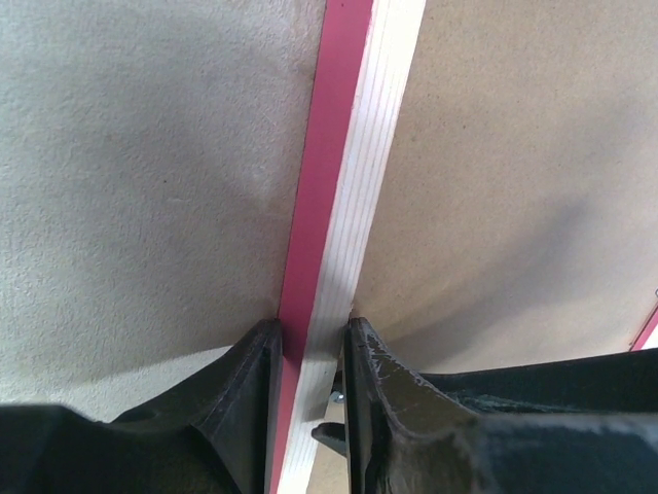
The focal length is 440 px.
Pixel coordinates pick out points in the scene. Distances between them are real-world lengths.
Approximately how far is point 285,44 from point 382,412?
0.282 ft

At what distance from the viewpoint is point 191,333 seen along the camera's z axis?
0.136 metres

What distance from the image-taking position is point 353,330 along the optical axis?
0.127 m

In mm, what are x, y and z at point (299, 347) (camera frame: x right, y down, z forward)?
(-10, 33, 147)

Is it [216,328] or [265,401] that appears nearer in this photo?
[265,401]

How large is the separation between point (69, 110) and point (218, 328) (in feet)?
0.246

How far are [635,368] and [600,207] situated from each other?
13.4cm

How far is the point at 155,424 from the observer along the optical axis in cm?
6.2

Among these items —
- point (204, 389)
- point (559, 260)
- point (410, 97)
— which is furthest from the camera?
point (559, 260)

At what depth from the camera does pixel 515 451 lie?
31 millimetres

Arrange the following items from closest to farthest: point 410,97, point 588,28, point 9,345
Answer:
point 9,345
point 410,97
point 588,28

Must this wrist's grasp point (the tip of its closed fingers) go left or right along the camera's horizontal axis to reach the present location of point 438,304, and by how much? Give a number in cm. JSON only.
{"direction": "right", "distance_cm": 5.3}

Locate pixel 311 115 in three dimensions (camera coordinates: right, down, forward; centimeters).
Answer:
(-0.5, -3.5, 12.0)

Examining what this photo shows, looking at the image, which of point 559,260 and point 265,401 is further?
point 559,260

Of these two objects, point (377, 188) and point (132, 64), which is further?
point (377, 188)

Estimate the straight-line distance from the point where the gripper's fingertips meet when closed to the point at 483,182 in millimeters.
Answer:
85

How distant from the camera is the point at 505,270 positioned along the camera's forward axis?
0.210 m

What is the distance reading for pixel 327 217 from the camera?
0.126 meters

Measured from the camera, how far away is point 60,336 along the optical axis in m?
0.115

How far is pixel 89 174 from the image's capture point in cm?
10.0

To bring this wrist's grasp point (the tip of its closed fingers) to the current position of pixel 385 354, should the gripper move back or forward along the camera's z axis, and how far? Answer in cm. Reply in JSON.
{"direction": "back", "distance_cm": 4.2}

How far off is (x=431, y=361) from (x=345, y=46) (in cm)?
15.9

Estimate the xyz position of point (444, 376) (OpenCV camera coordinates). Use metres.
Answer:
(0.038, 0.043, 0.145)

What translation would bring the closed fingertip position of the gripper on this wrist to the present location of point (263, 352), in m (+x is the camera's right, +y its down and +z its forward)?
(-0.011, -0.001, -0.041)

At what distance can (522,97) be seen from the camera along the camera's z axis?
0.157 meters

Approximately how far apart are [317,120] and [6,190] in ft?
0.240

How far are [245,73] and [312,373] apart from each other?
0.327 ft
